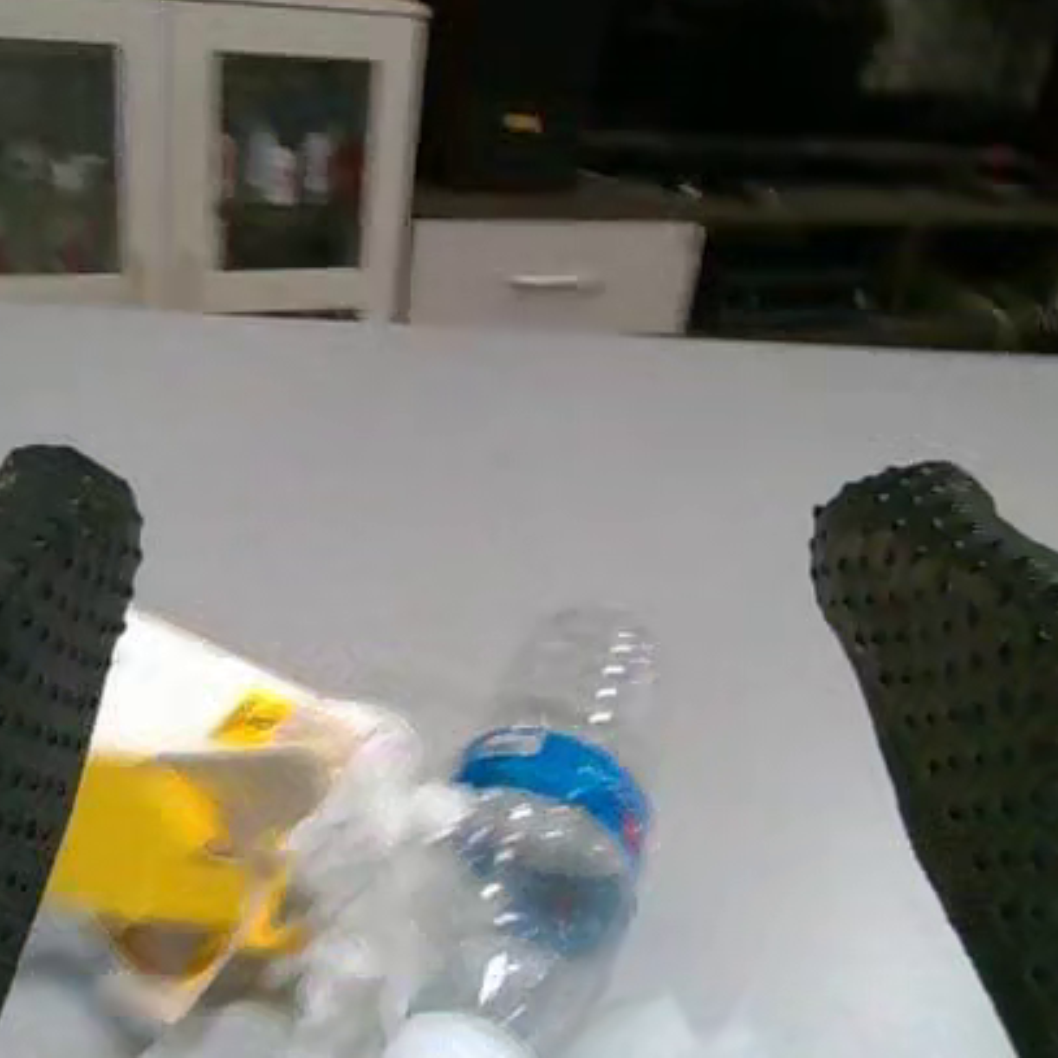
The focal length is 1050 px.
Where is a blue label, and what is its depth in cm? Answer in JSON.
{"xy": [552, 765], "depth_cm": 26.8}
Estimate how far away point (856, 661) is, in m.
0.097
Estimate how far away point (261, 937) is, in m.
0.222
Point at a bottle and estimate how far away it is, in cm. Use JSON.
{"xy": [534, 903], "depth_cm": 23.5}
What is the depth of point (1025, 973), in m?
0.072
